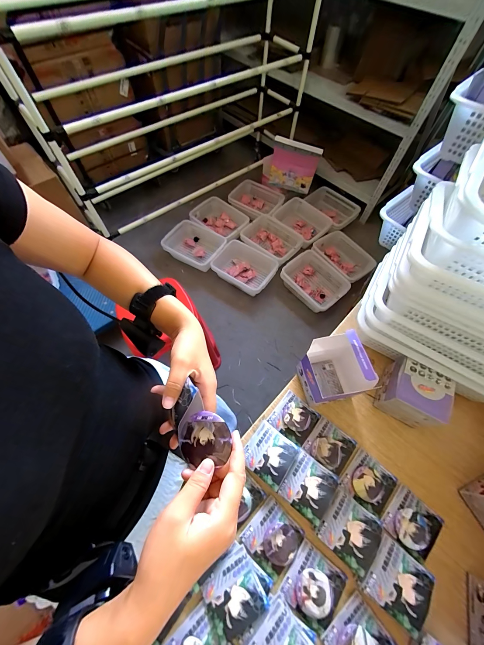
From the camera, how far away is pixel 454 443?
50.9cm

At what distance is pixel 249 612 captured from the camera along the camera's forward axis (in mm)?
367

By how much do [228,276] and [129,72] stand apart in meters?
1.295

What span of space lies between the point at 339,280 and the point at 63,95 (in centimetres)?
185.4

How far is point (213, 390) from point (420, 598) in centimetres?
45.7

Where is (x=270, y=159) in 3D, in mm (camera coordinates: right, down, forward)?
(191, -1084, 1652)

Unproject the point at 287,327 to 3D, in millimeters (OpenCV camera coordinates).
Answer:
(259, 26, 1407)

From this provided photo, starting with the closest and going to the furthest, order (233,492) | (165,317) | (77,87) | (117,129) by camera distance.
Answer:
(233,492) < (165,317) < (77,87) < (117,129)

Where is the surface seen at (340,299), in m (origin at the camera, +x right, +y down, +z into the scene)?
(0.569, -0.135, 1.431)

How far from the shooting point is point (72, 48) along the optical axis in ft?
3.994

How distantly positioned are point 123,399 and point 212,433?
12.1 centimetres

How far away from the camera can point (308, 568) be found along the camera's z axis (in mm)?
401

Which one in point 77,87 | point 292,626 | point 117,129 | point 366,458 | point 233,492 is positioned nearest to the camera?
point 233,492

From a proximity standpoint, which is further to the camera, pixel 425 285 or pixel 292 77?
pixel 292 77

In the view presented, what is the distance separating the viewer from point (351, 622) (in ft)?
1.243

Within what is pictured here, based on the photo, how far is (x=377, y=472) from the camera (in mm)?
472

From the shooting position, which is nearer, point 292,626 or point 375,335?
point 292,626

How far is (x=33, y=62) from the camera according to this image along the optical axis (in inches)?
46.21

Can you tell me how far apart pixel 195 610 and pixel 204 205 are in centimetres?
188.0

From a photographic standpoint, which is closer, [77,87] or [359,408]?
[359,408]

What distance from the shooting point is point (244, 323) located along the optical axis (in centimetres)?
141.6

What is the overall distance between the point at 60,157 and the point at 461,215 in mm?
1402

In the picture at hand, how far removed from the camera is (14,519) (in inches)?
5.71
